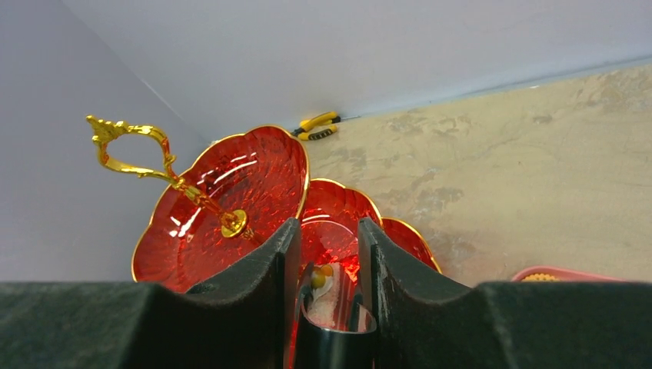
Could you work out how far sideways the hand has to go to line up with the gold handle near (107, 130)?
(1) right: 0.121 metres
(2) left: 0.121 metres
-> 2
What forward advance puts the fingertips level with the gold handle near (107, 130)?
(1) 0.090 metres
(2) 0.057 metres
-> 2
